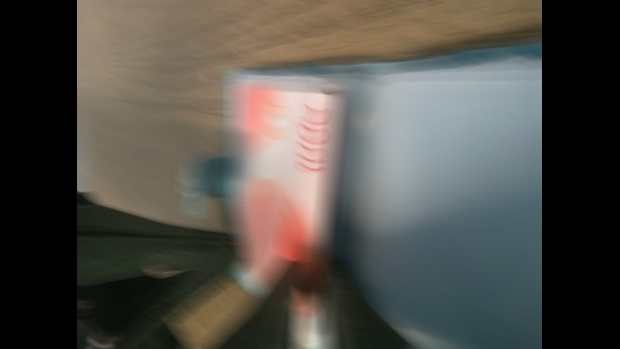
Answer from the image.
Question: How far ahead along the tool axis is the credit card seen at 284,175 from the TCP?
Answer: Close to 1.8 centimeters.

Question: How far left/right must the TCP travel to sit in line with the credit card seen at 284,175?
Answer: Something like 1.0 centimeters left.

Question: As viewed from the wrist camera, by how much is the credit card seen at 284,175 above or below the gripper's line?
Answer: Move 2.9 centimeters up.

